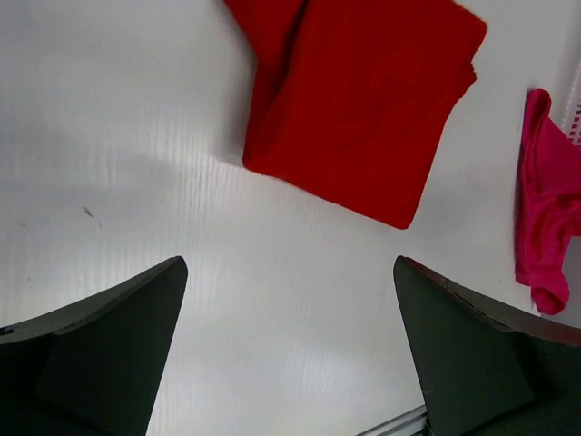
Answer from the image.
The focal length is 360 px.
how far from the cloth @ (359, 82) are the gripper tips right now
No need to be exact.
181 millimeters in a straight line.
